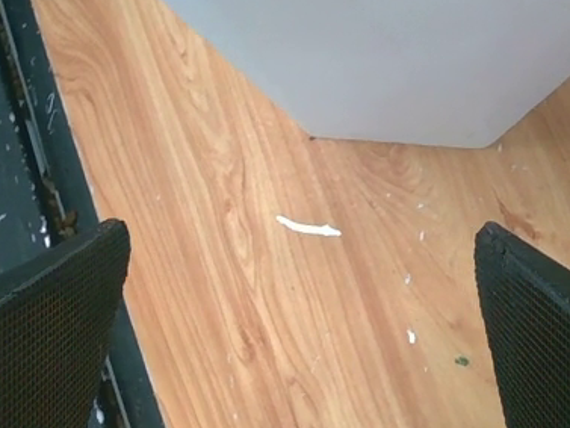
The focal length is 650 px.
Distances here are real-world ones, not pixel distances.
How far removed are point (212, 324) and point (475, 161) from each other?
0.508 feet

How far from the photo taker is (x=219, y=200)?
34.2 centimetres

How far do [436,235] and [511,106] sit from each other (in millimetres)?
70

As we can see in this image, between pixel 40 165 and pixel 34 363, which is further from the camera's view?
pixel 40 165

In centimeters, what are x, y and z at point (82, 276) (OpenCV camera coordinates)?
(-3.8, 1.1, 12.6)

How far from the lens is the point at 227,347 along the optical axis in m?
0.337

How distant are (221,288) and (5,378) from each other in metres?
0.242

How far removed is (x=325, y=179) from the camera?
0.322m

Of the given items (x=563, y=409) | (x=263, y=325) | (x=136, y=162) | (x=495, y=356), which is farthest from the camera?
(x=136, y=162)

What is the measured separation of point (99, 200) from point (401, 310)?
0.579ft

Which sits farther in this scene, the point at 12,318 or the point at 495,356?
the point at 495,356

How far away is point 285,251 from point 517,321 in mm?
217

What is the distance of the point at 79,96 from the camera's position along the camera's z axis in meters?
0.375

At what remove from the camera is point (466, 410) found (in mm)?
296

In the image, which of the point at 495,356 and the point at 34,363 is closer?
the point at 34,363

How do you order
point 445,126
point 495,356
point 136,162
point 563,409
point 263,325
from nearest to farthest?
point 563,409
point 495,356
point 445,126
point 263,325
point 136,162

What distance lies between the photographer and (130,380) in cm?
36.0

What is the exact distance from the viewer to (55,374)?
0.116 m

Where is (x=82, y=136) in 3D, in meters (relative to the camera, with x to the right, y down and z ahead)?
(-0.114, -0.044, 0.373)

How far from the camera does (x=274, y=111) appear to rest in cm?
33.4

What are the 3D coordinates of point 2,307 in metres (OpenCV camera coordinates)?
(-0.040, 0.013, 0.097)

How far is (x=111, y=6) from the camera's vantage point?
0.371m

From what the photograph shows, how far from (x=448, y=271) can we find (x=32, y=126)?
255mm
